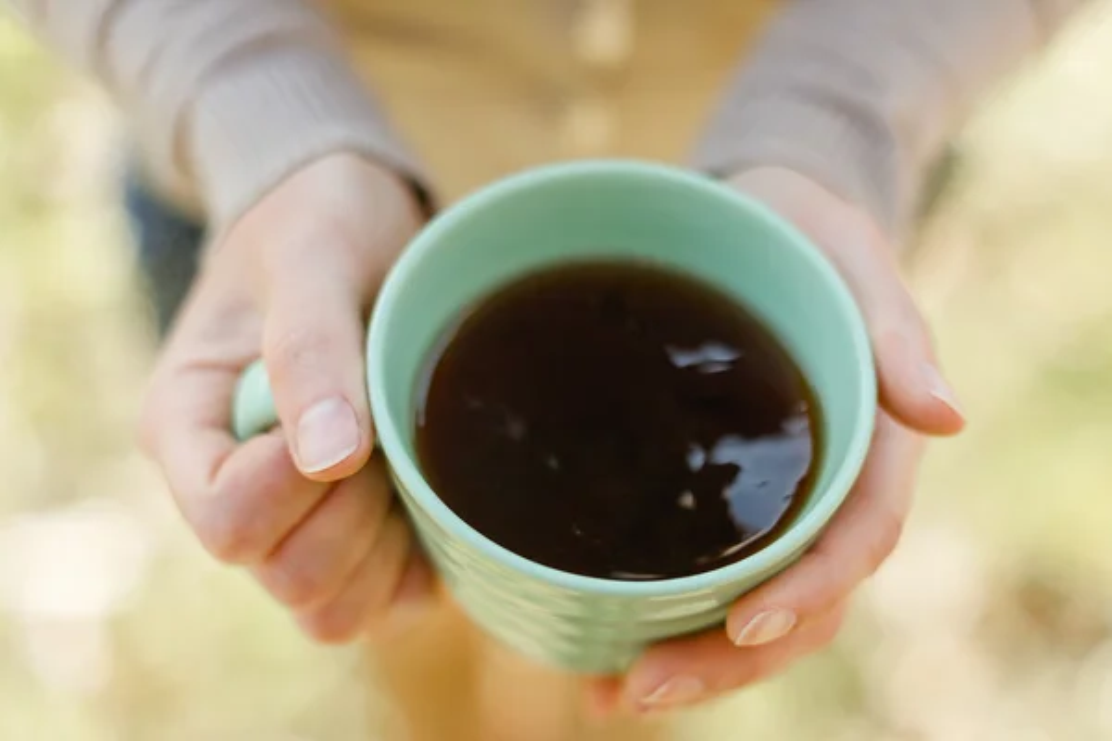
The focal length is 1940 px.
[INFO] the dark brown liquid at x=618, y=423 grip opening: 7.4 centimeters
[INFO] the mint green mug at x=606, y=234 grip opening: 9.1 centimeters
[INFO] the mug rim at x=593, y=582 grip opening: 8.8 centimeters
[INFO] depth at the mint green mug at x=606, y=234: 38.0 centimeters
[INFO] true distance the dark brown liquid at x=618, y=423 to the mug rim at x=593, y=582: 5.0 centimeters
